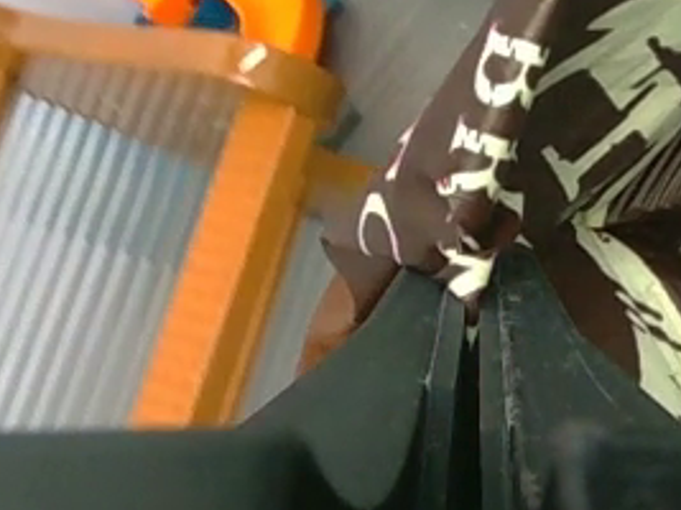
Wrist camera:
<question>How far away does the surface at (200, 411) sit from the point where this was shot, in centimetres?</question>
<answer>25.2 cm</answer>
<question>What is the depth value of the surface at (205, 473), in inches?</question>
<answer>1.4 in</answer>
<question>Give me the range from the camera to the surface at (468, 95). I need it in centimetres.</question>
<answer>11.5 cm</answer>
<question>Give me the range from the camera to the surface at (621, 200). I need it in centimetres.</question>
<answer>14.9 cm</answer>
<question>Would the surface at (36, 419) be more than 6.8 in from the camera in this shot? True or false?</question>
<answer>true</answer>
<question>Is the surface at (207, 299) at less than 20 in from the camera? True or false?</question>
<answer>true</answer>
